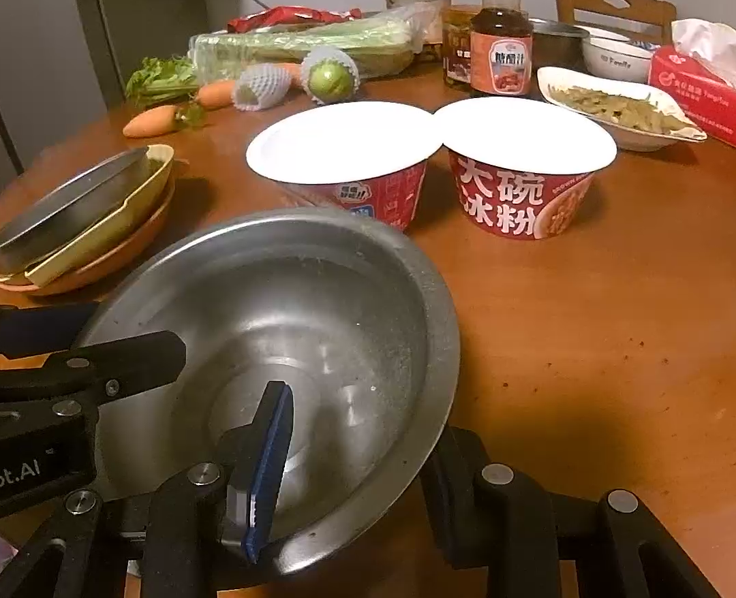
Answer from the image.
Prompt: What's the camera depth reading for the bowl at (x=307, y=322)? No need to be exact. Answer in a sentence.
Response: The bowl at (x=307, y=322) sits about 7 inches away.

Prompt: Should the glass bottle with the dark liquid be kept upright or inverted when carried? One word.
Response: Upright

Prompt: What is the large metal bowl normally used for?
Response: Mixing or holding food

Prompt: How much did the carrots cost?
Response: I can't tell the carrots' price from the photo.

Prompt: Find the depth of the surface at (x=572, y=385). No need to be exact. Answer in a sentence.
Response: The surface at (x=572, y=385) sits about 6 inches away.

